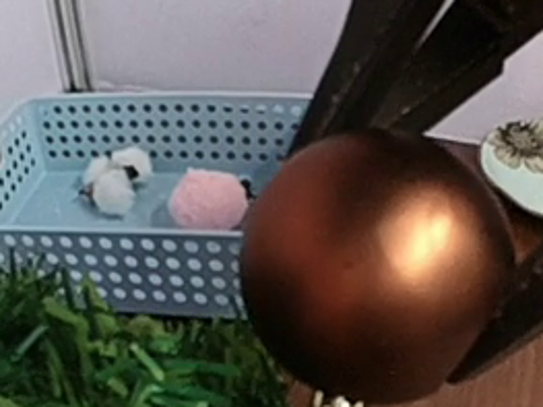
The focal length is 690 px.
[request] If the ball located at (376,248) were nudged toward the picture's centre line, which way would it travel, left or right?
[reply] left
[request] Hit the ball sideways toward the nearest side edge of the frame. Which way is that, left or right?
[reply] right
